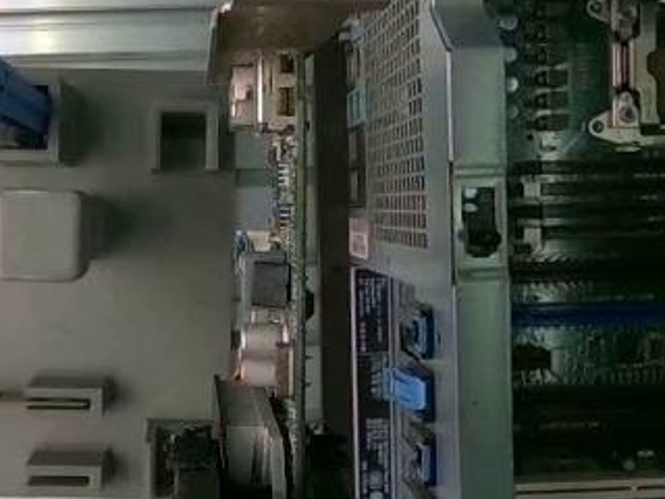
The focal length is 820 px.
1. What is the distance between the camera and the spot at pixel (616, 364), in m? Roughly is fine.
0.41 metres
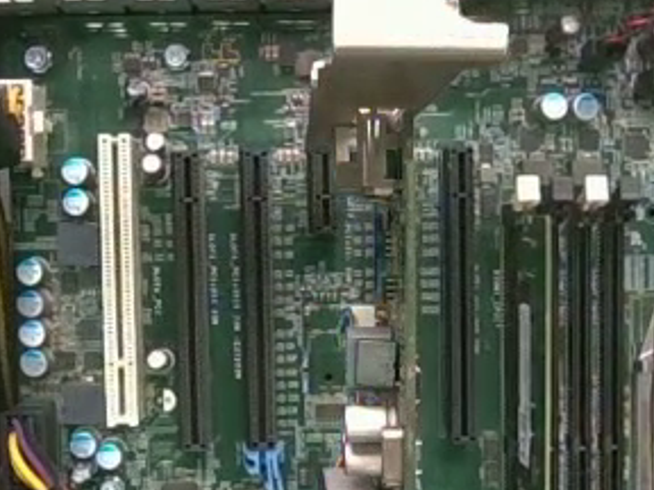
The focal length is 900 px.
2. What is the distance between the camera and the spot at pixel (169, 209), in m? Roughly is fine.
0.27 metres
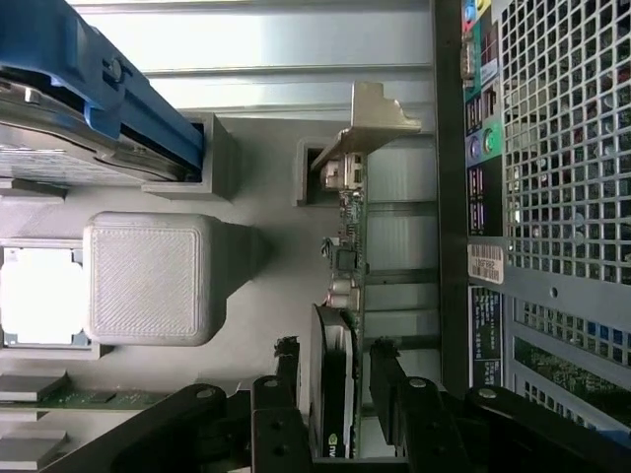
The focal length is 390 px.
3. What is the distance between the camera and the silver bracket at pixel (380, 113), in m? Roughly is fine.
0.10 metres
